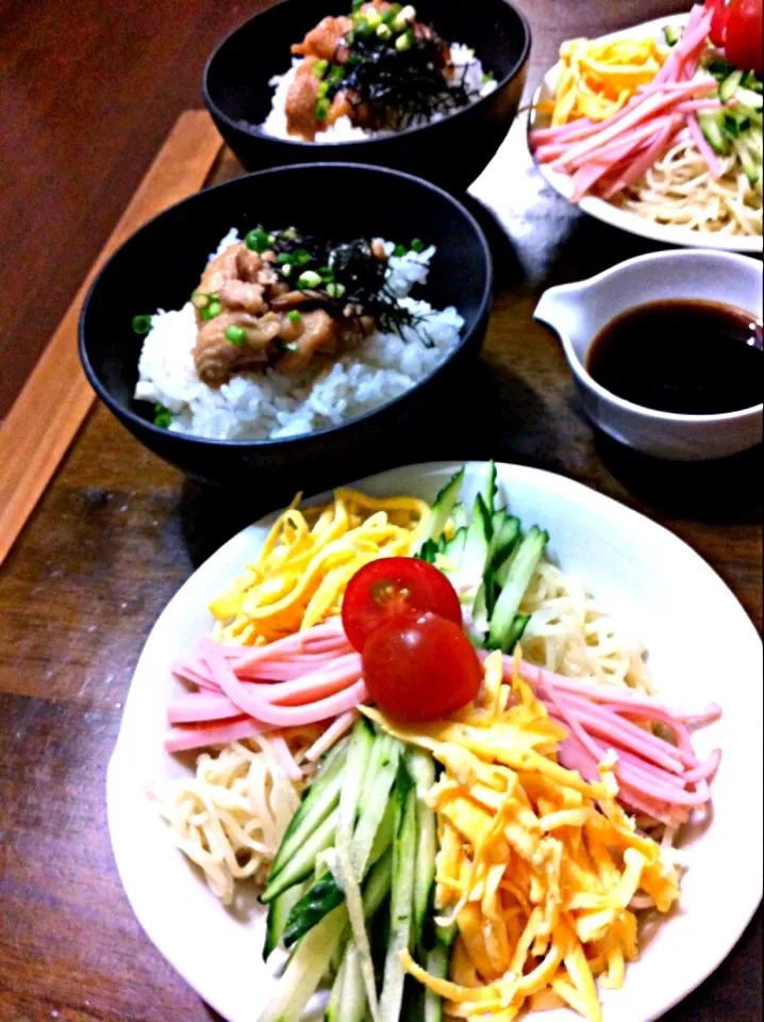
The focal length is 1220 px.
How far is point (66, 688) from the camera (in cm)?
37.4
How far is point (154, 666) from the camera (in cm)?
35.6
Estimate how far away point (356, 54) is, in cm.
43.1
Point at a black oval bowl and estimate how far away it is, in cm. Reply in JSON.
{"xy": [310, 211], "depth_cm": 42.4}
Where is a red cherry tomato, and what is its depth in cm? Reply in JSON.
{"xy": [395, 595], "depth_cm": 33.2}
